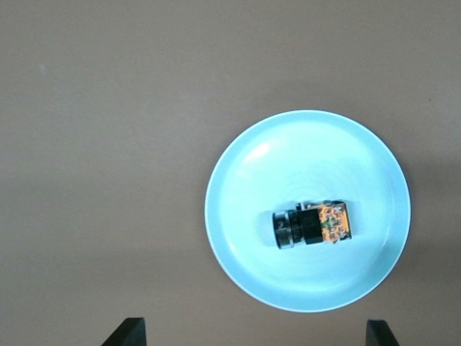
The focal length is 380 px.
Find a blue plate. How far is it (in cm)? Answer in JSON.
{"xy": [299, 156], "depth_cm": 34.6}
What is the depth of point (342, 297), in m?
0.353
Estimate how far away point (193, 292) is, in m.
0.378
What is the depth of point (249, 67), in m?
0.346
